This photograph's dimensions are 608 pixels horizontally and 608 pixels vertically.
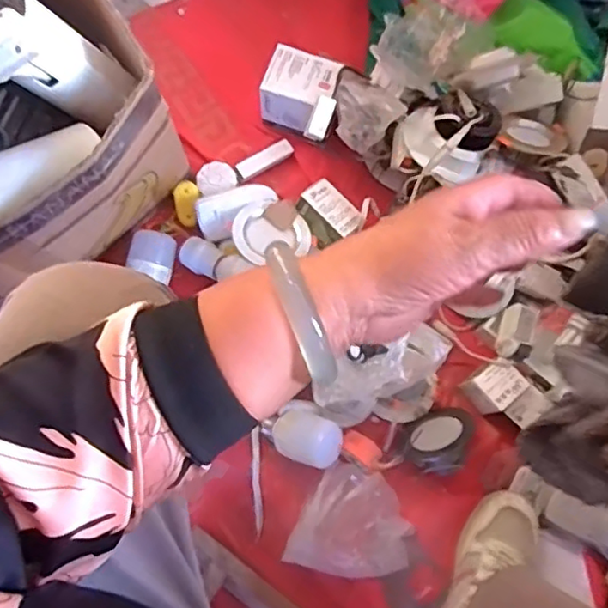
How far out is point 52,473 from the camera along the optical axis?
0.28 metres

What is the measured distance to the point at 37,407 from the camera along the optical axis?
0.28 m

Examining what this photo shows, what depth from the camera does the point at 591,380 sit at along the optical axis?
0.31 meters

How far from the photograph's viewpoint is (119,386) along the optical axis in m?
0.28

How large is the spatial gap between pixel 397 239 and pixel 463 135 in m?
0.50

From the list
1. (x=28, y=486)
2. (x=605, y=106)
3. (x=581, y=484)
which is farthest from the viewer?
(x=605, y=106)

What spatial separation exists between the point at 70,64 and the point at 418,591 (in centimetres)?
72.2

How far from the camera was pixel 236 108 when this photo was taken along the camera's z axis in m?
0.88

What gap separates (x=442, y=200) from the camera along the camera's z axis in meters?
0.30

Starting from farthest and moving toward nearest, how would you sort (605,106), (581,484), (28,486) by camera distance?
(605,106), (581,484), (28,486)

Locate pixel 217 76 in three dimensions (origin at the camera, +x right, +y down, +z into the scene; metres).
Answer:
(-0.124, -0.328, 0.895)

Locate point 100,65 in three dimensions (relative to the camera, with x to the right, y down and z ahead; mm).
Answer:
(-214, -250, 652)

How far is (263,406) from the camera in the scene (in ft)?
0.99

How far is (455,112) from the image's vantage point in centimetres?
74.7

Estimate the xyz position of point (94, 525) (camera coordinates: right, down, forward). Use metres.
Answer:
(-0.098, 0.103, 0.290)

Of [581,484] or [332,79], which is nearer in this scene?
[581,484]

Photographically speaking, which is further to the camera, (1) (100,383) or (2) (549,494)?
(2) (549,494)

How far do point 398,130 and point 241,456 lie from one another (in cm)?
46.7

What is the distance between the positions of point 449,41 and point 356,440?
50.8 centimetres

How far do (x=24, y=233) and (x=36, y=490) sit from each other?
0.40 m

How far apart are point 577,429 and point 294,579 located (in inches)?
21.49

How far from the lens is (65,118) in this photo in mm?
697

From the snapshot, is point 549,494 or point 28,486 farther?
point 549,494
